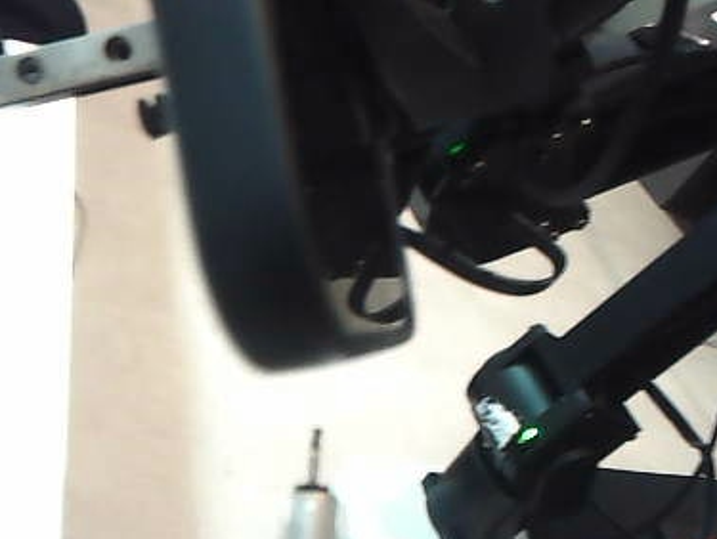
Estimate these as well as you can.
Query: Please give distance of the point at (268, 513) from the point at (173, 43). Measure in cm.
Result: 157.6 cm
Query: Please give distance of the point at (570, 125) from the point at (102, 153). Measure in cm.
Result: 205.1 cm
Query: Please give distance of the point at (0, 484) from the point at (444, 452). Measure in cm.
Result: 161.3 cm
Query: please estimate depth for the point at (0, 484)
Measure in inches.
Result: 16.7 in
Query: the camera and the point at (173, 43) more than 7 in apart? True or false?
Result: false
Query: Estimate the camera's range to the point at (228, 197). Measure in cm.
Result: 6.9 cm
